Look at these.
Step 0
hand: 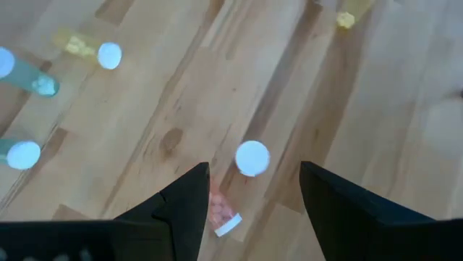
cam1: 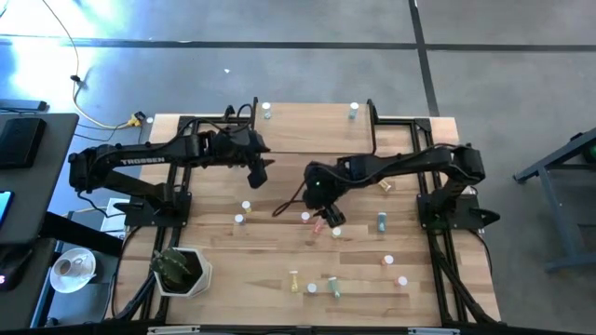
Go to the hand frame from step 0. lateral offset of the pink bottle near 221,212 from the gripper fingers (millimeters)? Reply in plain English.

Something like 25 mm to the left.

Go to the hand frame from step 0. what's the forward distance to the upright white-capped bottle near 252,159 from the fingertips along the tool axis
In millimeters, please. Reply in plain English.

65 mm along the approach axis.

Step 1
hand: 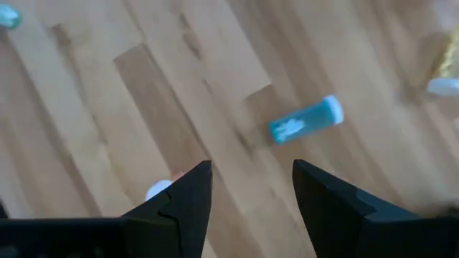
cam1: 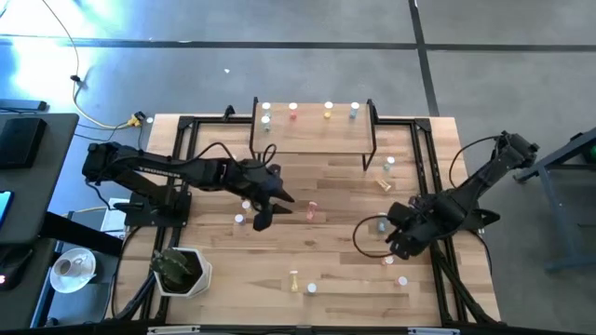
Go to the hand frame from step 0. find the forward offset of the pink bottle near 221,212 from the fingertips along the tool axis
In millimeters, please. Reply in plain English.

The pink bottle near 221,212 is 91 mm ahead.

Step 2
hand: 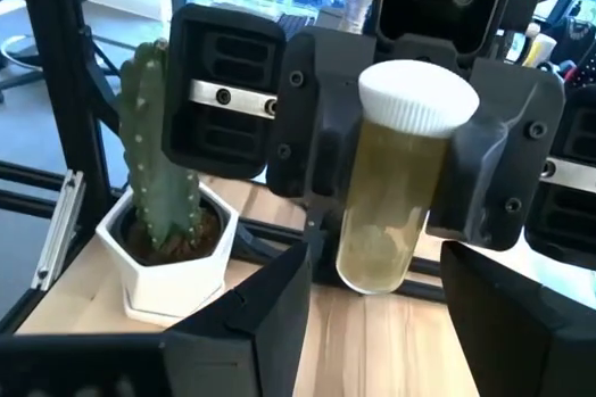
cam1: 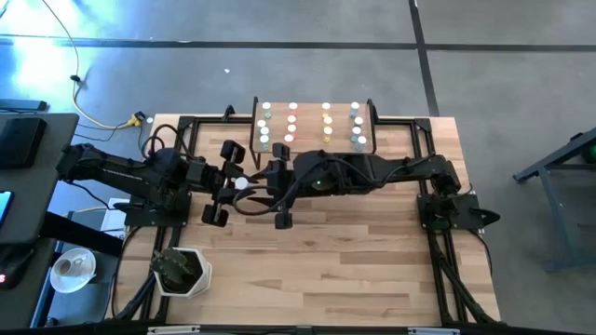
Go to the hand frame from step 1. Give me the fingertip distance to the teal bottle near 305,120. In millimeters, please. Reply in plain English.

About 125 mm.

